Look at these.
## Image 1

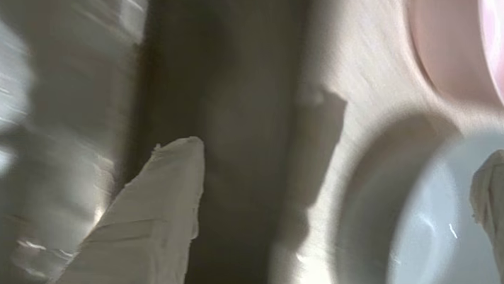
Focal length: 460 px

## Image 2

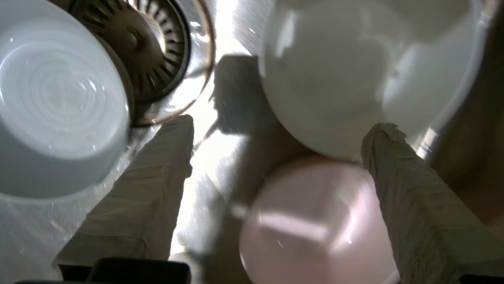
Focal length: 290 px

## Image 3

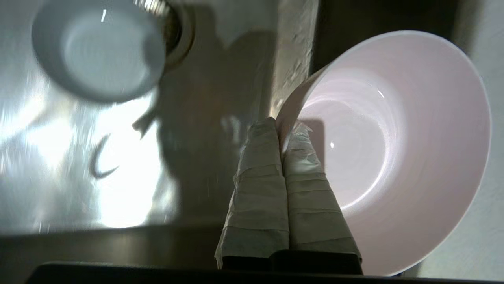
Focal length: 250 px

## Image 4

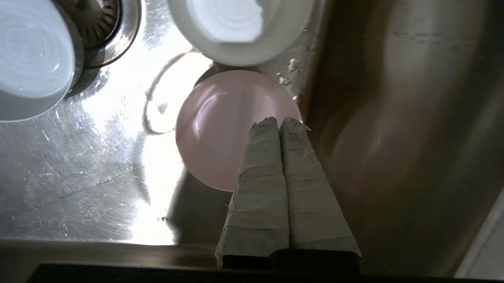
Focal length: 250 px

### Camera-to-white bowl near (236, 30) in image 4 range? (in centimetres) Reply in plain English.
It's roughly 25.0 centimetres from the lens.

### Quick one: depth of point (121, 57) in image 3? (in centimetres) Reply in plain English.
It's roughly 30.1 centimetres from the lens.

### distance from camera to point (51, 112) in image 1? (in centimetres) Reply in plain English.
About 36.0 centimetres from the camera.

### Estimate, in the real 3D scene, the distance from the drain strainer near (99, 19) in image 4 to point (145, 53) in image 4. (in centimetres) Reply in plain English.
Roughly 4.8 centimetres.

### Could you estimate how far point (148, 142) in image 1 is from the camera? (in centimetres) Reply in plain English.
I'd estimate 36.6 centimetres.

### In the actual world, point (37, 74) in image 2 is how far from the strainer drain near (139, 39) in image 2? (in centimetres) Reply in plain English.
About 7.4 centimetres apart.

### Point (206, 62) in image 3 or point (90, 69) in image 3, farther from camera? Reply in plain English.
Point (206, 62) in image 3 is the more distant one.

